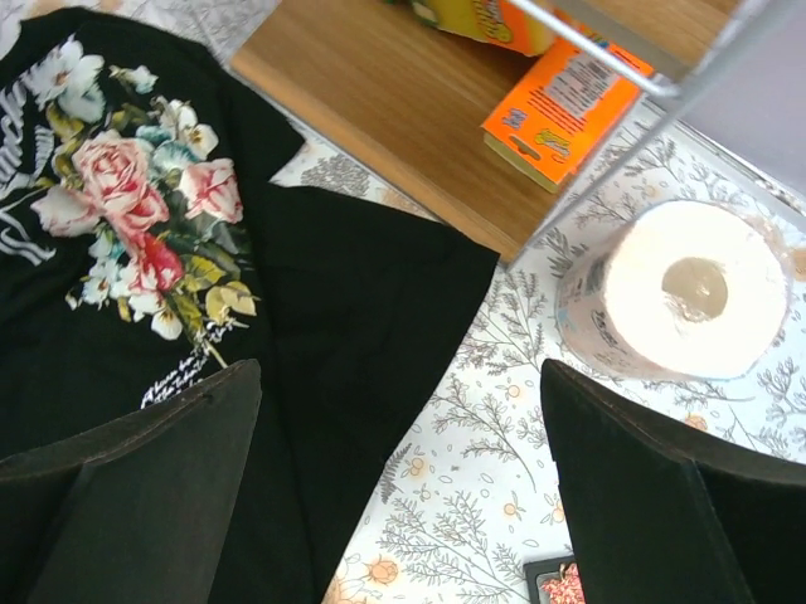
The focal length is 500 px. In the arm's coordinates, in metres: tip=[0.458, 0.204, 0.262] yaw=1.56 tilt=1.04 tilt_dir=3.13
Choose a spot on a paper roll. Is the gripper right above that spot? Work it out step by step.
Paper roll: at (685, 290)
Going straight down, the gripper lands at: (403, 384)
Offset right in the image ~ 0.168 m
Offset up in the image ~ 0.054 m
Image right, in the arm's axes = (cos(yaw), sin(yaw)) = (cos(1.56), sin(1.56)) = (0.011, 1.000)
Image up, in the arm's axes = (-sin(yaw), cos(yaw)) = (-1.000, 0.011)
Move = offset right * image right + offset up * image up = 0.168 * (0.011, 1.000) + 0.054 * (-1.000, 0.011) = (-0.052, 0.169) m
Target = tip + move = (0.458, 0.204) + (-0.052, 0.169) = (0.406, 0.373) m
Length of the move = sqrt((-0.052)**2 + 0.169**2) = 0.177 m
Lined up (within 0.02 m)? 0.177 >= 0.02, so no
